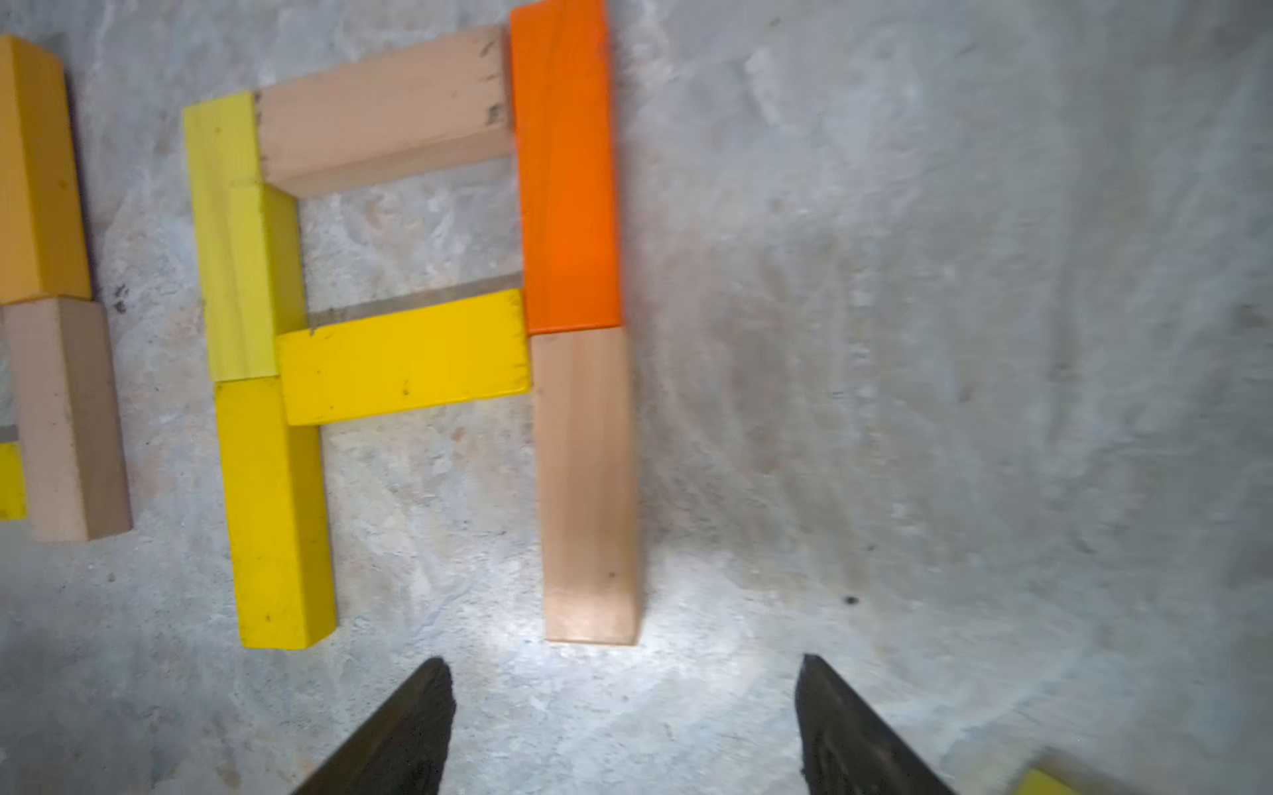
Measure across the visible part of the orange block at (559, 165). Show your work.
Real span ~ 2.9 cm
Endpoints: (519, 168), (613, 163)
Apparent span = sqrt((613 - 519)**2 + (168 - 163)**2) = 94 px
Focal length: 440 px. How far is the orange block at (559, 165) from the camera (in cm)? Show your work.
Depth = focal length * real span / apparent span = 440 * 2.9 / 94 = 13.6 cm
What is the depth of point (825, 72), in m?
0.135
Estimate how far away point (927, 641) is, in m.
0.133
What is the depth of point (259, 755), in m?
0.186
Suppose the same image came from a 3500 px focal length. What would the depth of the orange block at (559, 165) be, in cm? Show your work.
Depth = focal length * real span / apparent span = 3500 * 2.9 / 94 = 108.0 cm
